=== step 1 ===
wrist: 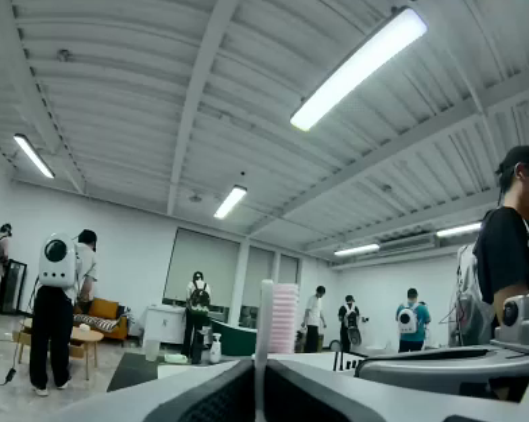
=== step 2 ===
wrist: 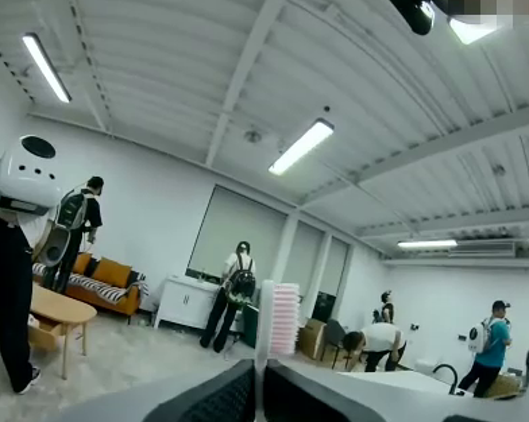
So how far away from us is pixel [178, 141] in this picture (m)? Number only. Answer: 3.39
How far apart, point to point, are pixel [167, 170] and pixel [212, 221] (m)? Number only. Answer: 1.23
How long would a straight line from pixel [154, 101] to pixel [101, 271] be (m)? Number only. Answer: 2.54
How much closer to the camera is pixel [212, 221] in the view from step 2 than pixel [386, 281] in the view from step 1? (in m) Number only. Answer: 0.85
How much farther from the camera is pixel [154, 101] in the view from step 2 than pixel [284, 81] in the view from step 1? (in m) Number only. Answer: 0.83
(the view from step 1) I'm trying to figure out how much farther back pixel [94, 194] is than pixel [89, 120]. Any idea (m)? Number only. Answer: 1.52
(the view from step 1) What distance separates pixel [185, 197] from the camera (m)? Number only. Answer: 3.88
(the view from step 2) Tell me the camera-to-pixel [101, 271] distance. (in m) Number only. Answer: 2.43
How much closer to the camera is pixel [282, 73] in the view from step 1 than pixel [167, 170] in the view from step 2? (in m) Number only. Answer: 1.87
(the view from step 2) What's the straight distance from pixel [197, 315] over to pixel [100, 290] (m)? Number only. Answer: 1.43
